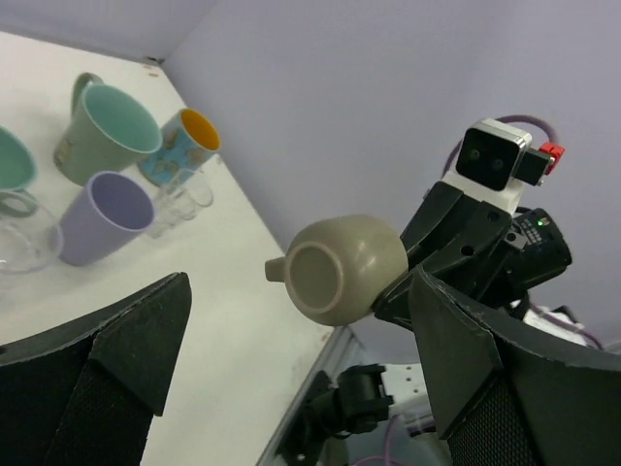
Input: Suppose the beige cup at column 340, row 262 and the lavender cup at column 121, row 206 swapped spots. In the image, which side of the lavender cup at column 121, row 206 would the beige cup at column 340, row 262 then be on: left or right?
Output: left
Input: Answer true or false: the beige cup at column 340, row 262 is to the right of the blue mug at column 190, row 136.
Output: true
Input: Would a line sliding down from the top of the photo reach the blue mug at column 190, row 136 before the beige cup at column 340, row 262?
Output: yes
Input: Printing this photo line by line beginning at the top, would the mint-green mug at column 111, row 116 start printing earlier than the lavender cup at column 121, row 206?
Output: yes
